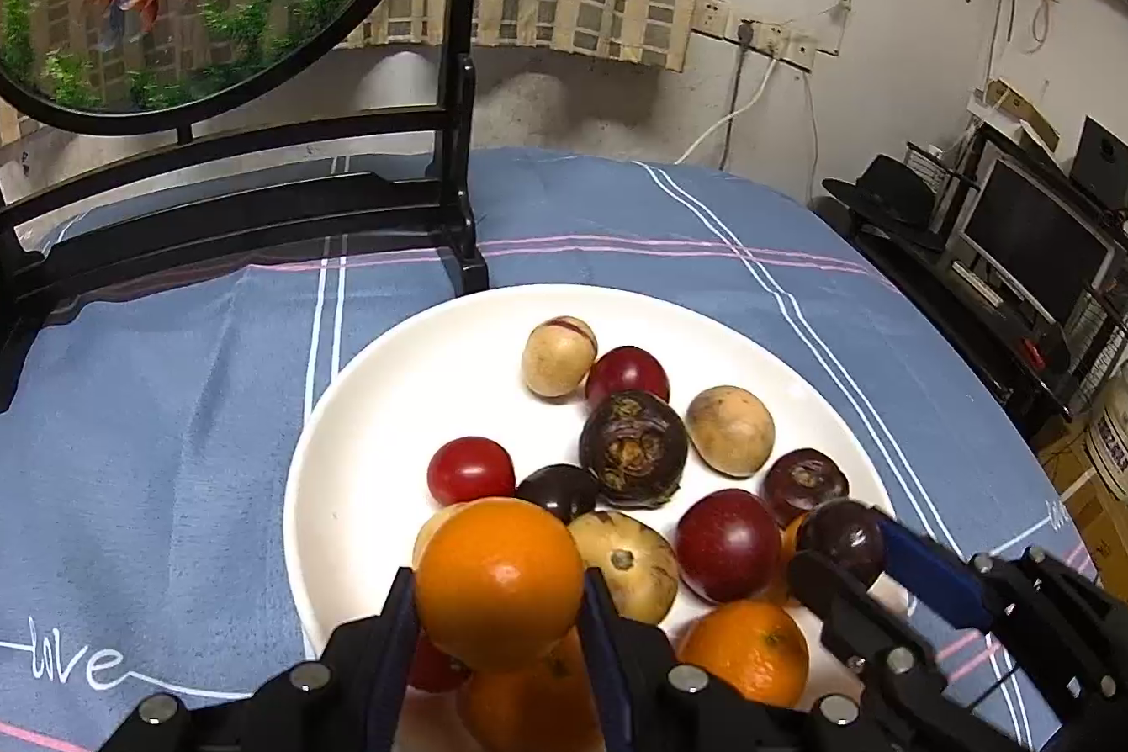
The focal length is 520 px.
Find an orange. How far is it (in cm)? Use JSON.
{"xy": [499, 584], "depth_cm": 9.7}
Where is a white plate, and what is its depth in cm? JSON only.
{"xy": [362, 436], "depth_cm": 20.5}
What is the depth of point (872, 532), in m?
0.122
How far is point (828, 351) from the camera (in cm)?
29.2
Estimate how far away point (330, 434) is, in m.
0.192
